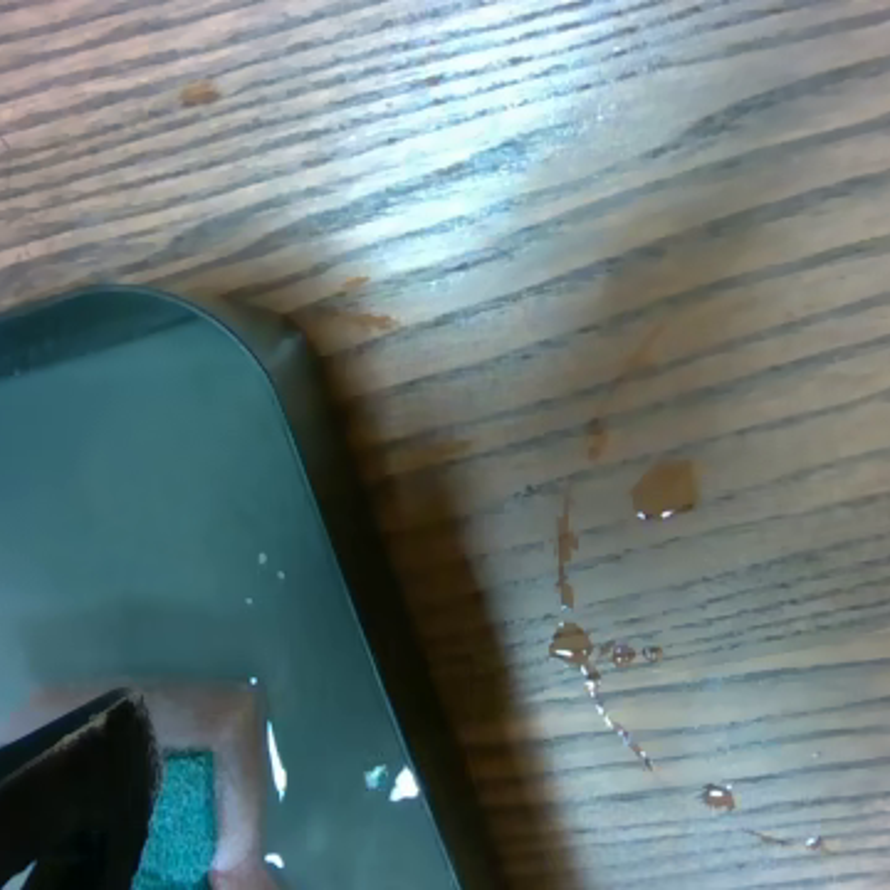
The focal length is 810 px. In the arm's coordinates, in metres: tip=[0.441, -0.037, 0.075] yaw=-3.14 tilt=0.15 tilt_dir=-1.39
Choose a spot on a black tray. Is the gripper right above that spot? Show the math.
Black tray: pixel (1, 545)
Spot straight below the gripper: (548, 502)
Error right in the picture: about -0.123 m
Error up in the picture: about -0.013 m
Picture right, in the arm's axes = (cos(yaw), sin(yaw)) = (cos(-3.14), sin(-3.14)) = (-1.000, -0.002)
Picture up, in the arm's axes = (-sin(yaw), cos(yaw)) = (0.002, -1.000)
Move = error right * picture right + error up * picture up = -0.123 * (-1.000, -0.002) + (-0.013) * (0.002, -1.000) = (0.123, 0.013) m
New position = tip + move = (0.441, -0.037) + (0.123, 0.013) = (0.564, -0.024) m
Length of the move = sqrt(0.123^2 + 0.013^2) = 0.124 m
Lined up (within 0.02 m)? 0.124 >= 0.02, so no
